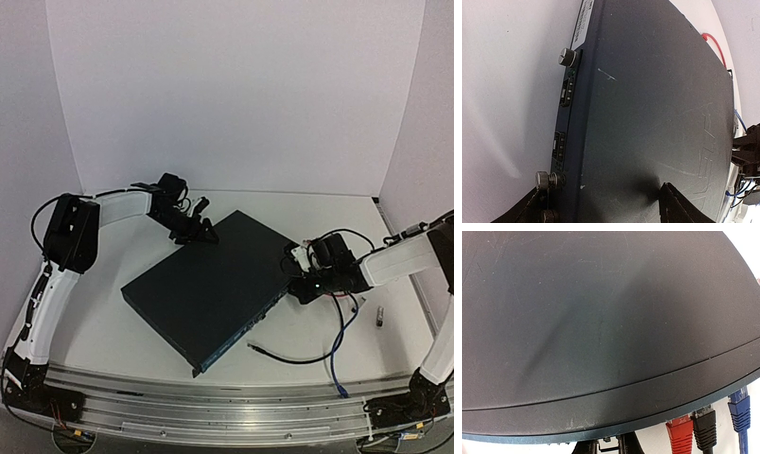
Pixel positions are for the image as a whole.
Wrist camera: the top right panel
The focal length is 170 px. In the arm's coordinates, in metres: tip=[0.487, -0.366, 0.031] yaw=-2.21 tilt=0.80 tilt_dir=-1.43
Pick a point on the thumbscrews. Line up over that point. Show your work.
Thumbscrews: pixel (567, 55)
Spot straight below the gripper: (602, 194)
Offset right in the picture ≈ -0.025 m
Offset up in the picture ≈ 0.080 m
Picture right, in the arm's axes = (cos(yaw), sin(yaw)) = (cos(-2.21), sin(-2.21)) = (-0.597, -0.803)
Picture up, in the arm's axes = (-sin(yaw), cos(yaw)) = (0.803, -0.597)
Move = offset right · picture right + offset up · picture up = -0.025 · (-0.597, -0.803) + 0.080 · (0.803, -0.597) = (0.079, -0.028) m
Goal = tip + move = (0.487, -0.366) + (0.079, -0.028) = (0.566, -0.394) m
Distance to move = √(0.079² + (-0.028)²) = 0.084 m
Lined up to begin with (within 0.02 m)? 0.084 ≥ 0.02, so no
